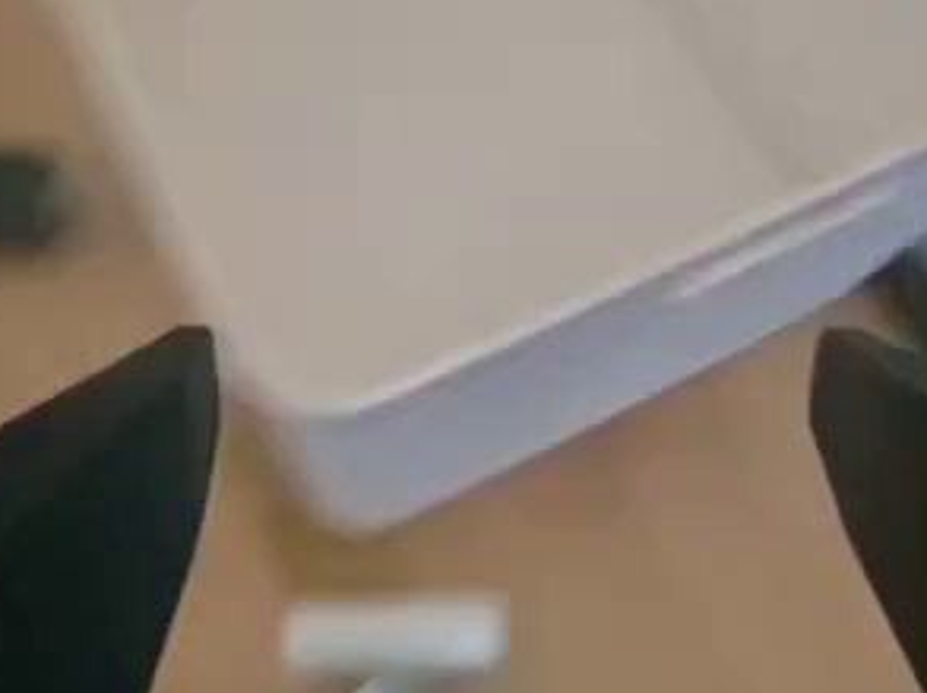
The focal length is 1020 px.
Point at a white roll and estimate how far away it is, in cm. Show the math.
Location: (384, 634)
Edge pixels: (283, 636), (504, 636)
Size in the image = 504 - 283 = 221 px
Physical size: about 7.9 cm
Distance from the camera = focal length * physical size / size in the image = 1020 * 7.9 / 221 = 36.5 cm
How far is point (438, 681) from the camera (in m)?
0.374
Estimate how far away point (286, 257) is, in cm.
45.2
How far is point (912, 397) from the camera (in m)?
0.085
